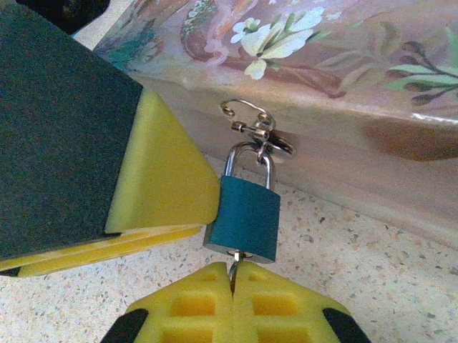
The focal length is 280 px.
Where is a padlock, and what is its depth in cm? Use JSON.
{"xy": [244, 226], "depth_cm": 9.0}
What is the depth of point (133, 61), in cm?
13.3
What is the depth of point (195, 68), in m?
0.107
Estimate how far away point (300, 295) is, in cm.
6.9
